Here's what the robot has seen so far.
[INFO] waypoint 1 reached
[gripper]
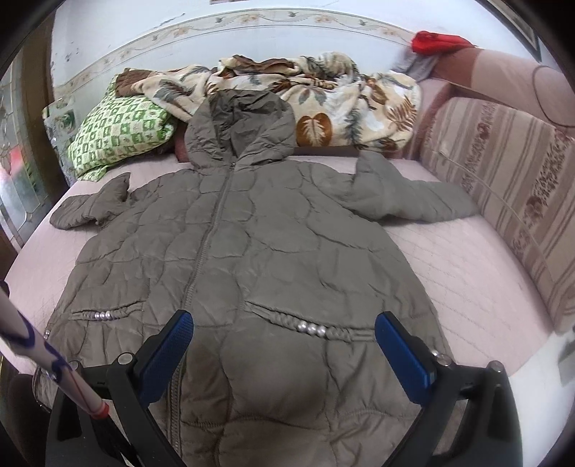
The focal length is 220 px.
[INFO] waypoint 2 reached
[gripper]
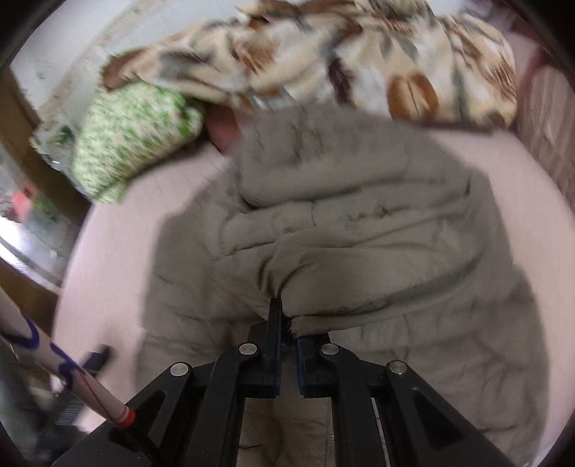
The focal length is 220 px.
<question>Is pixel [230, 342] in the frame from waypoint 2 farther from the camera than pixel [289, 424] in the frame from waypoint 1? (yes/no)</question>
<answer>Yes.</answer>
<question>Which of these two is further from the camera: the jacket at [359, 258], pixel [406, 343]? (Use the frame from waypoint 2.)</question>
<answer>pixel [406, 343]</answer>
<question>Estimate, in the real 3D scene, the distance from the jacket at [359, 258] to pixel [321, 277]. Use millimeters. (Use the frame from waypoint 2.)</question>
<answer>28</answer>
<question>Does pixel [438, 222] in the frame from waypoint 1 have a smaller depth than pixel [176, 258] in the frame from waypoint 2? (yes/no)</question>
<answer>No.</answer>
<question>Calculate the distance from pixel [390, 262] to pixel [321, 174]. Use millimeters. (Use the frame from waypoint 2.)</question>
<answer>105</answer>
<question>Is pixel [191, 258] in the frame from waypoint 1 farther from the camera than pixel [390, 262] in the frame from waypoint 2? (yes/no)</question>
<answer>Yes.</answer>
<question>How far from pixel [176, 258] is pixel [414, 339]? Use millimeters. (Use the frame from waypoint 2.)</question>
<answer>264</answer>
